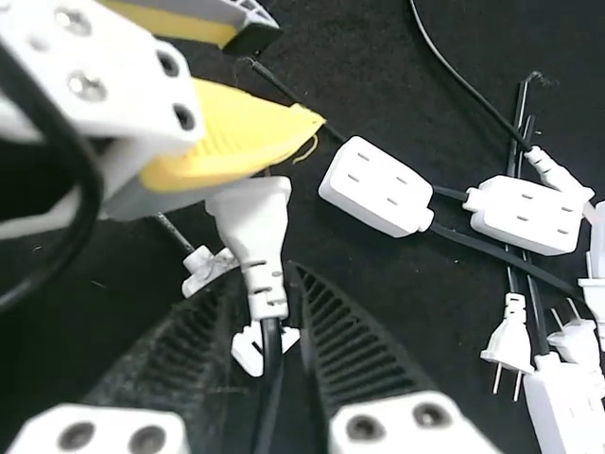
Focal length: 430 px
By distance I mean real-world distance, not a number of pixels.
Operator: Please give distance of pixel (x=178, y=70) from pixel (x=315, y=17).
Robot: 0.174m.
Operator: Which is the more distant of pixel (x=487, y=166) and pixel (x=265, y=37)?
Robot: Pixel (x=487, y=166).
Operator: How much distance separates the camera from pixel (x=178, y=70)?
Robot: 0.081m.
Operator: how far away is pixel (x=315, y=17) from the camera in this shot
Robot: 0.232m.
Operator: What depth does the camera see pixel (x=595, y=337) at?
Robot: 0.227m.
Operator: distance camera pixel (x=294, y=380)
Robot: 0.195m.
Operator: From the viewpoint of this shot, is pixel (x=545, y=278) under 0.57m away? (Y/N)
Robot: Y.
